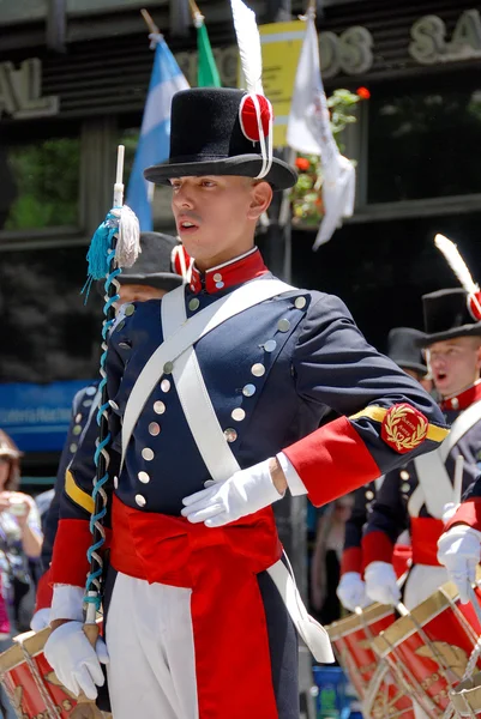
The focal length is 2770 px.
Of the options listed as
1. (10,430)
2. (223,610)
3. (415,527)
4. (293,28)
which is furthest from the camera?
(10,430)

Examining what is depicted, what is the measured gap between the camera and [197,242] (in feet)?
24.0

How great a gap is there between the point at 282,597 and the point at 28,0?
1998cm

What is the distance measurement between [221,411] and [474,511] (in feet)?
9.51

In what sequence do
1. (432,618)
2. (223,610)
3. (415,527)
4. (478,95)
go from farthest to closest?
1. (478,95)
2. (415,527)
3. (432,618)
4. (223,610)

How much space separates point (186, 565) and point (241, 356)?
55 centimetres

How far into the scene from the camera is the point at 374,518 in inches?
500

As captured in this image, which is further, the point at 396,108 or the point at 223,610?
the point at 396,108

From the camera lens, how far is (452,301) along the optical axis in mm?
12656

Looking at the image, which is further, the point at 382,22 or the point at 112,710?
the point at 382,22

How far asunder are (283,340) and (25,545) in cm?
768

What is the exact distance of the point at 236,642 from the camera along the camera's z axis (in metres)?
6.81

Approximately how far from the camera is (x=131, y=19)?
82.1 ft

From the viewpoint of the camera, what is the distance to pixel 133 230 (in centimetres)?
759

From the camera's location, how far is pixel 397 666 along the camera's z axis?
10039 millimetres

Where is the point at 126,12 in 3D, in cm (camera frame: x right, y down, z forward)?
(-103, -315, 2511)

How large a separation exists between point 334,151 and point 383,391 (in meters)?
11.1

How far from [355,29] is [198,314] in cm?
1505

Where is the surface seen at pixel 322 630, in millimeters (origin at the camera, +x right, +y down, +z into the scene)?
(213, 709, 7219)

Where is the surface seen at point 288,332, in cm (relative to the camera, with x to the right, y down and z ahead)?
(12, -7, 703)

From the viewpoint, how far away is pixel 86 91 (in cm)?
2523

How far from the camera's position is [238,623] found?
6.83 m

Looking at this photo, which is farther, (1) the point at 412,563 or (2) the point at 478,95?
(2) the point at 478,95
